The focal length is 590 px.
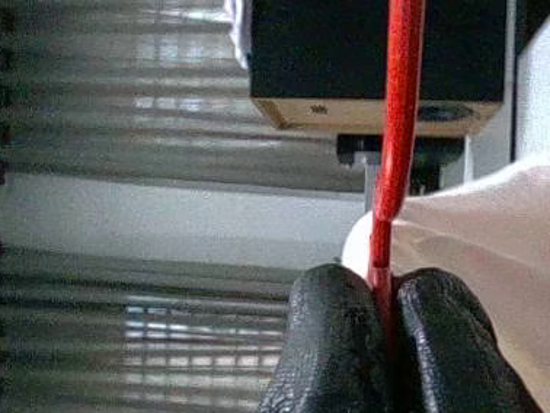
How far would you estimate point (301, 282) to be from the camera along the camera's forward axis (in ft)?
0.284

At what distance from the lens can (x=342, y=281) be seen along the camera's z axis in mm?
82

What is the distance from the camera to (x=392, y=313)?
81 mm

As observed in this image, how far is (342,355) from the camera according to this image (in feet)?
0.216

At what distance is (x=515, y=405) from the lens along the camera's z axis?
0.061 metres

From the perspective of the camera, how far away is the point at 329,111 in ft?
2.939

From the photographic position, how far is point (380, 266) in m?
0.092

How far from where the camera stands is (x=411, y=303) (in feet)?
0.259

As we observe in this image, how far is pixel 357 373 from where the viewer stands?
6.3 cm

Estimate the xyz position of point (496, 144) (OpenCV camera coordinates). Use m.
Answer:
(0.314, -0.088, 0.803)
